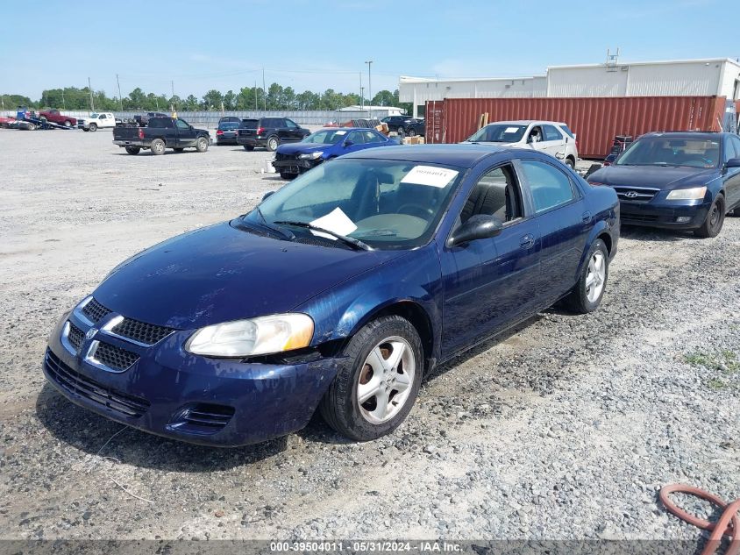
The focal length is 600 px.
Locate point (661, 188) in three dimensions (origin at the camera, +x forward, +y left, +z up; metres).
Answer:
(8.71, -4.23, 1.30)

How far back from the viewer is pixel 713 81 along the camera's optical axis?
103 feet

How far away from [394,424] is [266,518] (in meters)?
0.97

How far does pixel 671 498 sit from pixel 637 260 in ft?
18.0

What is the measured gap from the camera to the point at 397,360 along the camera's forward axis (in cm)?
342

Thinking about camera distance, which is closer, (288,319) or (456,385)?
(288,319)

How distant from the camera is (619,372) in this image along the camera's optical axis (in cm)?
439

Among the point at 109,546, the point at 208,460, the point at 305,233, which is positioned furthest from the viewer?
the point at 305,233

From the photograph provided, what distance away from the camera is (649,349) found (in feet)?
15.9

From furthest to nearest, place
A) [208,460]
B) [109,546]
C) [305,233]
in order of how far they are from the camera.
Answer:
[305,233], [208,460], [109,546]

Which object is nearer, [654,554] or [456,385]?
[654,554]

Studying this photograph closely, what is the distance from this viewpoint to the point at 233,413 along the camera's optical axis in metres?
2.86

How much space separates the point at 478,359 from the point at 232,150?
27.5 m

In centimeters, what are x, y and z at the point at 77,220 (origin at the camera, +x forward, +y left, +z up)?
(1044, 509, 99)

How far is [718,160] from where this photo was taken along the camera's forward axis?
948cm

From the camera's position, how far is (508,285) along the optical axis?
13.8ft

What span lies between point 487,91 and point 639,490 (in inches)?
1907

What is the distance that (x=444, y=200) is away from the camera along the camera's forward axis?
3908 millimetres

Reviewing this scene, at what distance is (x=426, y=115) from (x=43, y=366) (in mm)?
23303

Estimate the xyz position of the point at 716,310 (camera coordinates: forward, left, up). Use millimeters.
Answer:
(5798, -3354, -322)

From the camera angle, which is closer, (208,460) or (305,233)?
(208,460)

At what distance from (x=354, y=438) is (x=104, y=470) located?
1308 millimetres

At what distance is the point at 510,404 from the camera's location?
388 centimetres
